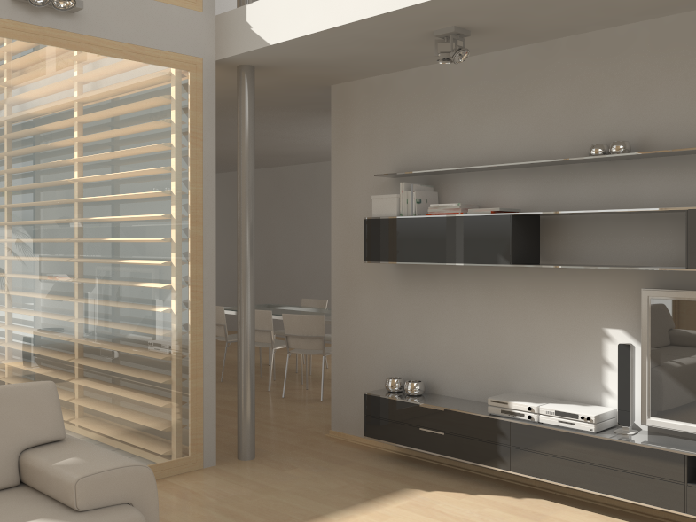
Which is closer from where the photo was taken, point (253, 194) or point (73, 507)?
point (73, 507)

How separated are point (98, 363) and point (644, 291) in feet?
10.3

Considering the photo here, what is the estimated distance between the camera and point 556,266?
170 inches

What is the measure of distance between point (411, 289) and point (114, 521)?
2858 millimetres

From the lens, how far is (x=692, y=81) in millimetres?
4070

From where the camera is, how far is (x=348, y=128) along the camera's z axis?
5909mm

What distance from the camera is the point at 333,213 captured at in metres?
6.03

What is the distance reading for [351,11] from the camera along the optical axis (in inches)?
170

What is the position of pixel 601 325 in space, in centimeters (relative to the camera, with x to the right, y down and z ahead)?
(144, 37, 446)

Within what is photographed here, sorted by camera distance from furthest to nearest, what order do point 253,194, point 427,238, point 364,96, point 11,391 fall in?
point 364,96
point 253,194
point 427,238
point 11,391

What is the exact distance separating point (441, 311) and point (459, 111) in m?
1.34

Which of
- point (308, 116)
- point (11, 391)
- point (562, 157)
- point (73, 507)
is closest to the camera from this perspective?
point (73, 507)

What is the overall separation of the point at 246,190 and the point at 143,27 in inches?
48.5

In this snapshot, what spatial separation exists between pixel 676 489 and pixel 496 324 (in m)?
1.48

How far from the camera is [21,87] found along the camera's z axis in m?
4.34

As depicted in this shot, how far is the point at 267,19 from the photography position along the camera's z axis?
4830mm

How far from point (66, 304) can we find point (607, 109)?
10.8 feet

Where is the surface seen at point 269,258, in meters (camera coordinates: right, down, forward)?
(-1.27, -0.04, 12.66)

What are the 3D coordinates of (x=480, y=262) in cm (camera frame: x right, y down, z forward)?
(79, 1, 469)

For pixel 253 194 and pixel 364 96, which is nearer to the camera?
pixel 253 194

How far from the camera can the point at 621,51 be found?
171 inches

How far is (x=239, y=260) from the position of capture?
17.7 feet

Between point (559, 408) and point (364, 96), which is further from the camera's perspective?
point (364, 96)
